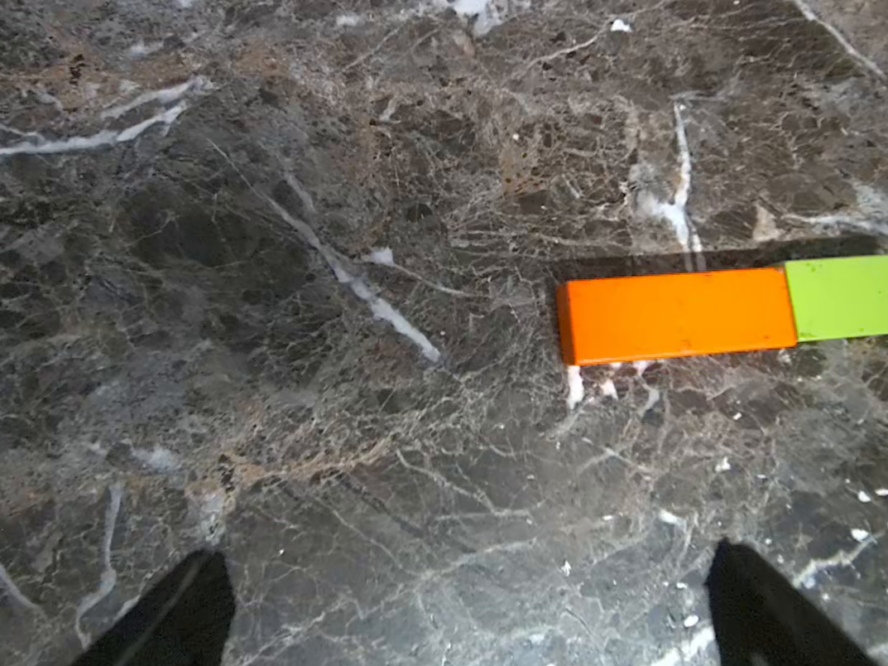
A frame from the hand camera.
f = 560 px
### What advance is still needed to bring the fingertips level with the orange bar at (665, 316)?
Close to 0.113m.

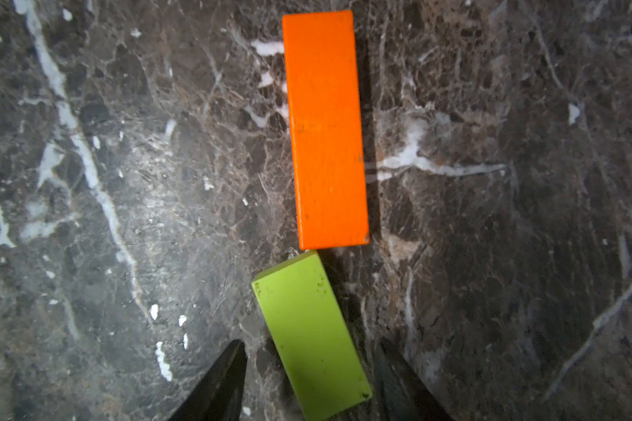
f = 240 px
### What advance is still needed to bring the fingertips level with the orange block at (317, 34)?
Close to 0.054m.

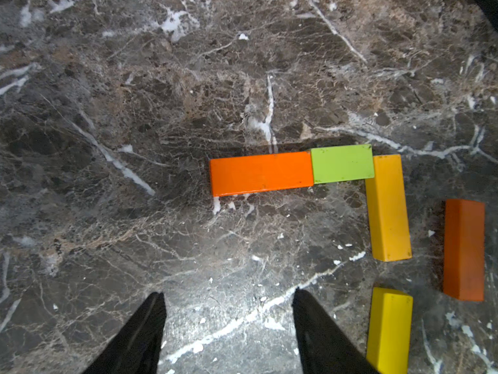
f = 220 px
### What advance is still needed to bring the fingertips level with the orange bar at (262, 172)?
Close to 0.103m.

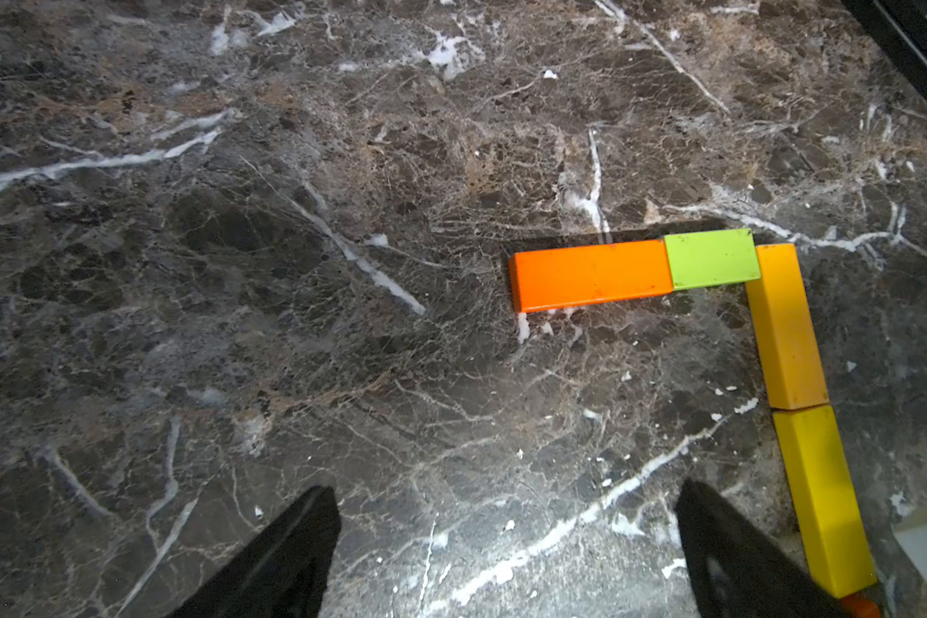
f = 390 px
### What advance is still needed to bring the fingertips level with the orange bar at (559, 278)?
Close to 0.119m.

